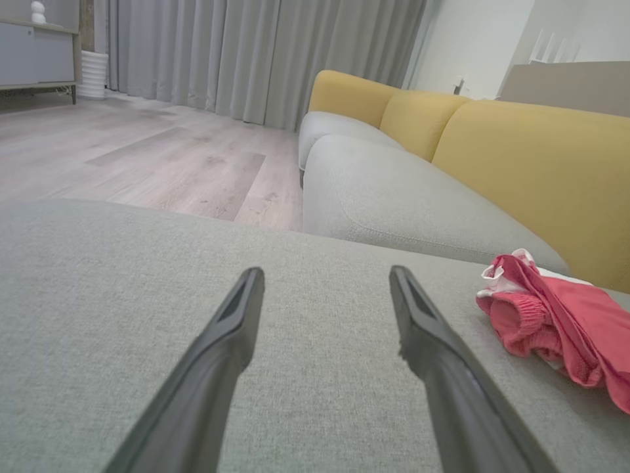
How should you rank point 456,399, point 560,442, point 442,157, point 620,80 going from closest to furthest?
point 456,399, point 560,442, point 620,80, point 442,157

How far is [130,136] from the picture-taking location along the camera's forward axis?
1.99 meters

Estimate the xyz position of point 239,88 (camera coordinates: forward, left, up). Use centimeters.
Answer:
(341.3, 78.7, 154.1)

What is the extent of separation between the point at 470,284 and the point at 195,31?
3.76 m

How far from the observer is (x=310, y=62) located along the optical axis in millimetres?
3352

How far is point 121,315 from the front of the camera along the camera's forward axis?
0.728 ft

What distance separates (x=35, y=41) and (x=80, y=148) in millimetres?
954

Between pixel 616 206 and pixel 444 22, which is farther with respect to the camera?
pixel 444 22

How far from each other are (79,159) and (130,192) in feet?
1.44

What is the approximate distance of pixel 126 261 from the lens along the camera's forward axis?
280mm

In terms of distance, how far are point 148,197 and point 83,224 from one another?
105.2 cm

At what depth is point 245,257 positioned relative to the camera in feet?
1.07

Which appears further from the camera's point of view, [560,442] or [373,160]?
[373,160]

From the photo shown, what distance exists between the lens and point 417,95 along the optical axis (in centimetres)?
209.9

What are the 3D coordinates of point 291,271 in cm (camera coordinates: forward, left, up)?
(31.6, 2.3, -3.5)

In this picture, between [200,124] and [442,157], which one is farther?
[200,124]

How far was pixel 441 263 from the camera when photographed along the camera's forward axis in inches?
16.93

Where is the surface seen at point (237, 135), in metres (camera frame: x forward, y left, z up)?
(2.792, 0.656, 0.865)

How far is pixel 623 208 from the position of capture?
0.65m

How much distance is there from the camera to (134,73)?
130.33 inches

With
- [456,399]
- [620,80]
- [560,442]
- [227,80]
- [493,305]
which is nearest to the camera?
[456,399]

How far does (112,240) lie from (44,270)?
6.6 cm

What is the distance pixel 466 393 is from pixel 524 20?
2.19 metres
